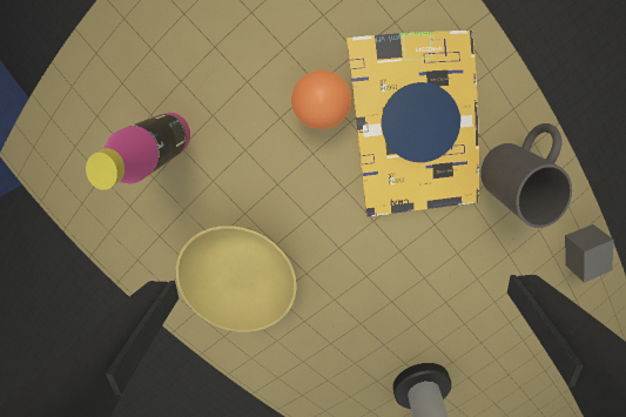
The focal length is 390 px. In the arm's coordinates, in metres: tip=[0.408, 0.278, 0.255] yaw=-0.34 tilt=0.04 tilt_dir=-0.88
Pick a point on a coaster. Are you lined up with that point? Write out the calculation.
Coaster: at (421, 122)
Where the gripper would land: (328, 121)
Offset right in the picture ≈ 0.096 m
Offset up in the picture ≈ -0.007 m
Picture right, in the arm's axes = (cos(yaw), sin(yaw)) = (cos(-0.34), sin(-0.34)) = (0.943, -0.333)
Picture up, in the arm's axes = (-sin(yaw), cos(yaw)) = (0.333, 0.943)
Move = offset right * picture right + offset up * picture up = 0.096 * (0.943, -0.333) + (-0.007) * (0.333, 0.943) = (0.088, -0.039) m
Goal = tip + move = (0.408, 0.278) + (0.088, -0.039) = (0.496, 0.239) m
Length of the move = sqrt(0.088^2 + (-0.039)^2) = 0.096 m
Lined up (within 0.02 m)? 0.096 >= 0.02, so no
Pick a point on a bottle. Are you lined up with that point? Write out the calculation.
Bottle: at (138, 150)
Where the gripper would land: (328, 121)
Offset right in the picture ≈ -0.160 m
Offset up in the picture ≈ -0.004 m
Picture right, in the arm's axes = (cos(yaw), sin(yaw)) = (cos(-0.34), sin(-0.34)) = (0.943, -0.333)
Picture up, in the arm's axes = (-sin(yaw), cos(yaw)) = (0.333, 0.943)
Move = offset right * picture right + offset up * picture up = -0.160 * (0.943, -0.333) + (-0.004) * (0.333, 0.943) = (-0.152, 0.050) m
Goal = tip + move = (0.408, 0.278) + (-0.152, 0.050) = (0.256, 0.328) m
Length of the move = sqrt((-0.152)^2 + 0.050^2) = 0.160 m
Lined up (within 0.02 m)? 0.160 >= 0.02, so no
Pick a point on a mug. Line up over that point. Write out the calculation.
Mug: at (539, 189)
Where the gripper would land: (328, 121)
Offset right in the picture ≈ 0.236 m
Offset up in the picture ≈ -0.074 m
Picture right, in the arm's axes = (cos(yaw), sin(yaw)) = (cos(-0.34), sin(-0.34)) = (0.943, -0.333)
Picture up, in the arm's axes = (-sin(yaw), cos(yaw)) = (0.333, 0.943)
Move = offset right * picture right + offset up * picture up = 0.236 * (0.943, -0.333) + (-0.074) * (0.333, 0.943) = (0.198, -0.148) m
Goal = tip + move = (0.408, 0.278) + (0.198, -0.148) = (0.606, 0.130) m
Length of the move = sqrt(0.198^2 + (-0.148)^2) = 0.247 m
Already lined up (within 0.02 m)? 0.247 >= 0.02, so no
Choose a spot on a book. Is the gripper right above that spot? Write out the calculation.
Book: at (372, 91)
Where the gripper would land: (328, 121)
Offset right in the picture ≈ 0.045 m
Offset up in the picture ≈ 0.025 m
Picture right, in the arm's axes = (cos(yaw), sin(yaw)) = (cos(-0.34), sin(-0.34)) = (0.943, -0.333)
Picture up, in the arm's axes = (-sin(yaw), cos(yaw)) = (0.333, 0.943)
Move = offset right * picture right + offset up * picture up = 0.045 * (0.943, -0.333) + 0.025 * (0.333, 0.943) = (0.051, 0.009) m
Goal = tip + move = (0.408, 0.278) + (0.051, 0.009) = (0.459, 0.287) m
Length of the move = sqrt(0.051^2 + 0.009^2) = 0.052 m
Lined up (within 0.02 m)? 0.052 >= 0.02, so no
